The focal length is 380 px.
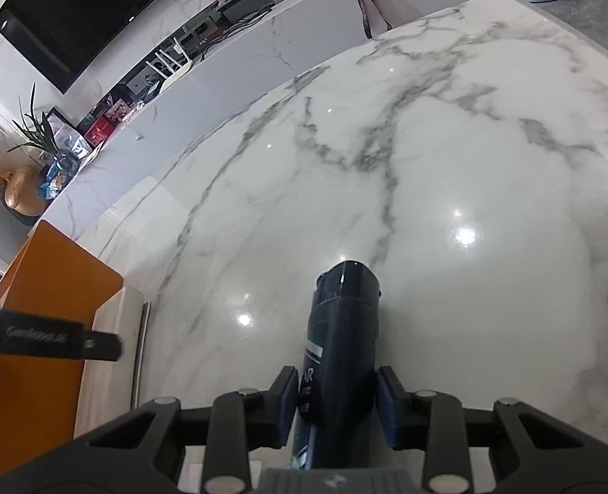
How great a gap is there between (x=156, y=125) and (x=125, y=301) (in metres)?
1.592

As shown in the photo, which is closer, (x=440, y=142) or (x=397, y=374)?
(x=397, y=374)

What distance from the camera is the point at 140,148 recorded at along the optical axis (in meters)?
1.729

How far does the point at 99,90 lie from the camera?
1685mm

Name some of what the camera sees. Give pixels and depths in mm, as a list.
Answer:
- dark blue bottle [344, 319]: 131 mm
- white counter [268, 45]: 1384 mm
- orange box [49, 278]: 290 mm
- marble table [497, 197]: 181 mm

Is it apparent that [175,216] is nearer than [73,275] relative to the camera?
No

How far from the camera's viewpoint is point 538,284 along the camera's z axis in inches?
5.60

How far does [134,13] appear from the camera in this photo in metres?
1.340

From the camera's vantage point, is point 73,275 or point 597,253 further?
point 73,275

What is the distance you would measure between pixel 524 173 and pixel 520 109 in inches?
2.38

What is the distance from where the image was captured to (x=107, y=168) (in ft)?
5.913

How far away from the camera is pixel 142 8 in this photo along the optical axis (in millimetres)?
1329

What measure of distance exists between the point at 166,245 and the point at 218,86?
4.497 ft

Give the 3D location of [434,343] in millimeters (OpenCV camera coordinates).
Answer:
(57, 42, 156)

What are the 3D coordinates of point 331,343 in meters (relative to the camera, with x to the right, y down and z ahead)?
(0.009, 0.033, 0.126)

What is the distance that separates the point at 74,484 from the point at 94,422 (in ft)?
0.720

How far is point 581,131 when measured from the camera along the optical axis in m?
0.171

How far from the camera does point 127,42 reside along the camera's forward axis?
1515mm
